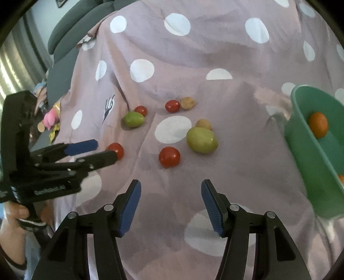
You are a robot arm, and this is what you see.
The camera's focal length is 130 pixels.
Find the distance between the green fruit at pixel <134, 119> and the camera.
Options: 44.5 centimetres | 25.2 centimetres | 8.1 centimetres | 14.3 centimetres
25.2 centimetres

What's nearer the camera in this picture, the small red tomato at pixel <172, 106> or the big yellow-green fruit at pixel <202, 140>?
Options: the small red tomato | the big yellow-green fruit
the big yellow-green fruit

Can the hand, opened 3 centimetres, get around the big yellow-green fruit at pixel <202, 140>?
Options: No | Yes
No

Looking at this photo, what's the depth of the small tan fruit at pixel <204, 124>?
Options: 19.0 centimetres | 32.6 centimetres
19.0 centimetres

